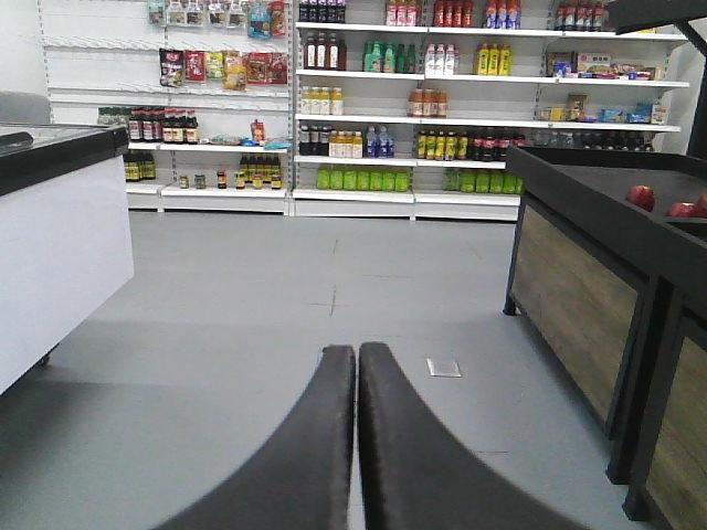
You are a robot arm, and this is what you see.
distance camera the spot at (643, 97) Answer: 4.09 metres
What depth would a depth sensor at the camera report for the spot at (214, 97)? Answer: 4.12 metres
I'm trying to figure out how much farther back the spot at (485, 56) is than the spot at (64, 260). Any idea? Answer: 2.38 metres
